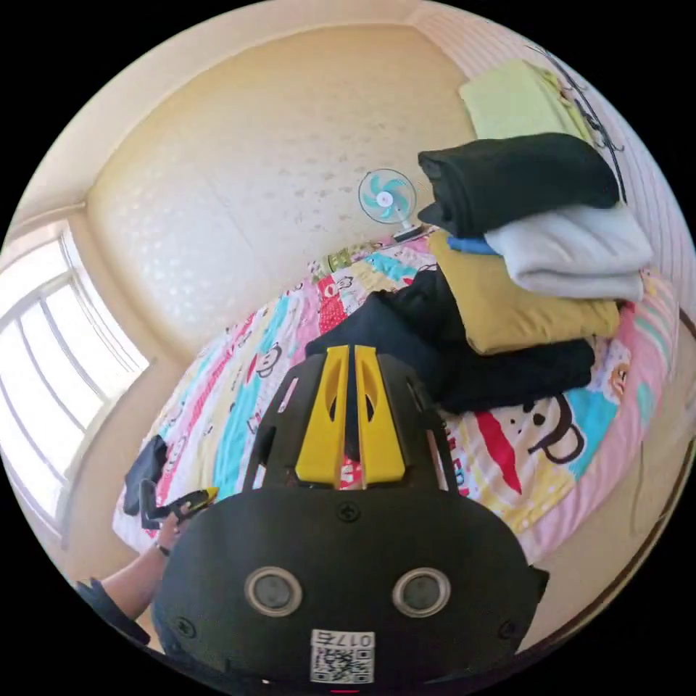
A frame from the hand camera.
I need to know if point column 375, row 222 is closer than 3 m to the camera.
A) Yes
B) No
A) Yes

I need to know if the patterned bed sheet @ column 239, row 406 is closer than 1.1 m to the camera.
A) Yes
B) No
A) Yes

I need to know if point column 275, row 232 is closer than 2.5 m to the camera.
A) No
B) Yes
B) Yes

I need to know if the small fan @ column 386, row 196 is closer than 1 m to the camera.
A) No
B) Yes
A) No

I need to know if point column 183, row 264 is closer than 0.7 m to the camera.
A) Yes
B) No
B) No

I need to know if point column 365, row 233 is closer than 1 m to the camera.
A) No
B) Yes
A) No

